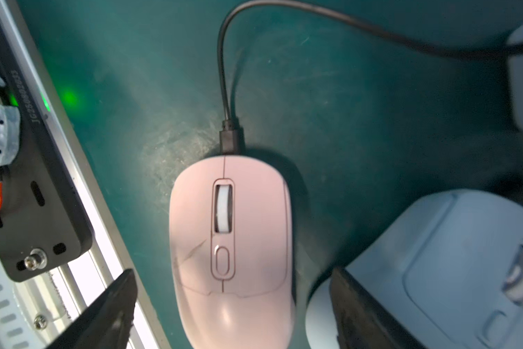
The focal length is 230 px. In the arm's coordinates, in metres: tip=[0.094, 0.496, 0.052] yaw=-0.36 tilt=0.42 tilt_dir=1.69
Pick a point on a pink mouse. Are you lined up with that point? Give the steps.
Pink mouse: at (231, 264)
Where the gripper would land: (229, 286)
Offset right in the picture ≈ 0.001 m
Offset up in the picture ≈ 0.009 m
Picture right, in the arm's axes = (cos(yaw), sin(yaw)) = (cos(-0.36), sin(-0.36)) = (0.936, -0.352)
Picture up, in the arm's axes = (-sin(yaw), cos(yaw)) = (0.352, 0.936)
Move = offset right × picture right + offset up × picture up = 0.001 × (0.936, -0.352) + 0.009 × (0.352, 0.936) = (0.004, 0.008) m
New position = tip + move = (0.094, 0.496) + (0.004, 0.008) = (0.098, 0.504) m
Length of the move = √(0.004² + 0.008²) = 0.009 m
Lined up (within 0.02 m)? 0.009 < 0.02, so yes
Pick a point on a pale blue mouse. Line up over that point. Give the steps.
Pale blue mouse: at (453, 264)
Where the gripper would land: (229, 286)
Offset right in the picture ≈ 0.085 m
Offset up in the picture ≈ 0.014 m
Picture right, in the arm's axes = (cos(yaw), sin(yaw)) = (cos(-0.36), sin(-0.36)) = (0.936, -0.352)
Picture up, in the arm's axes = (-sin(yaw), cos(yaw)) = (0.352, 0.936)
Move = offset right × picture right + offset up × picture up = 0.085 × (0.936, -0.352) + 0.014 × (0.352, 0.936) = (0.084, -0.017) m
New position = tip + move = (0.094, 0.496) + (0.084, -0.017) = (0.178, 0.479) m
Length of the move = √(0.084² + (-0.017)²) = 0.086 m
Lined up already (within 0.02 m)? 0.086 ≥ 0.02, so no
